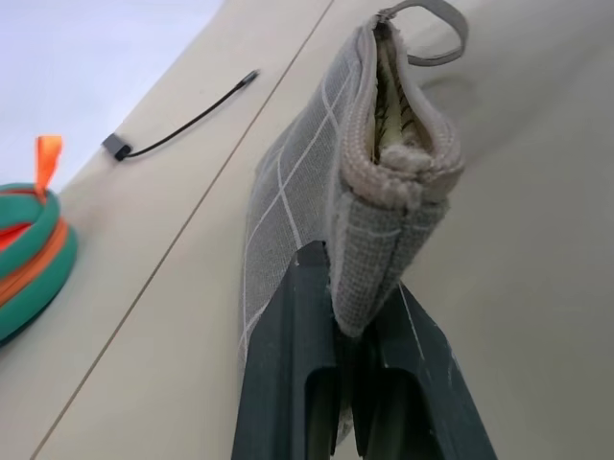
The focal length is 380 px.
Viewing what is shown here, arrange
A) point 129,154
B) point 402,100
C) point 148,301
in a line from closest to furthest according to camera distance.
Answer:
point 402,100 < point 148,301 < point 129,154

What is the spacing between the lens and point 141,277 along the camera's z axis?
0.28 meters

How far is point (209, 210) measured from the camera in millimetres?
284

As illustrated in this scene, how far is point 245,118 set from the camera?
1.121 ft

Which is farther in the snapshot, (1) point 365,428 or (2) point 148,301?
(2) point 148,301

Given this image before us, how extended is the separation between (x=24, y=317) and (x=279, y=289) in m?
0.31

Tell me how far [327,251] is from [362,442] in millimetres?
37

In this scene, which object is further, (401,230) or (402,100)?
(402,100)

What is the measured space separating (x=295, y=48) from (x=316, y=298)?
372 millimetres

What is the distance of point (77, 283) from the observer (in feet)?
1.04

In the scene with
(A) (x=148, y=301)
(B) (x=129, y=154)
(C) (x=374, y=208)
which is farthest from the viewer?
(B) (x=129, y=154)

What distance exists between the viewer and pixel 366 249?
0.184 ft

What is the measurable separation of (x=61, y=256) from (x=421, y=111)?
32.0cm

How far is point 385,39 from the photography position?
97mm

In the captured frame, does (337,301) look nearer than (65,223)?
Yes

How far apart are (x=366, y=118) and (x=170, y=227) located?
255 mm

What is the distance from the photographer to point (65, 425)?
22.5 cm

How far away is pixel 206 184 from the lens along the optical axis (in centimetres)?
30.5

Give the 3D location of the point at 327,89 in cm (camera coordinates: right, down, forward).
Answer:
(0.8, -5.0, 13.3)

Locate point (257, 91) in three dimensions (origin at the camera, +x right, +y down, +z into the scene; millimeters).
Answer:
(-46, -135, 364)

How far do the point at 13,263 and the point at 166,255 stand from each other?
0.11 meters

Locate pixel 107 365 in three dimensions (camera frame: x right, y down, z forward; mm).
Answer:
(-126, 86, 239)

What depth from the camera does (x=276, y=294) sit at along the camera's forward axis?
6.8cm
